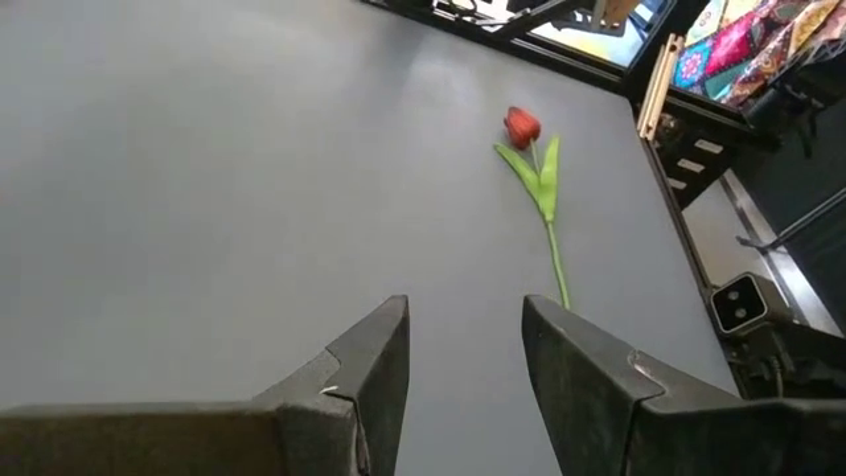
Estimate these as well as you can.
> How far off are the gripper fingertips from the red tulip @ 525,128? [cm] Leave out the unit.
40
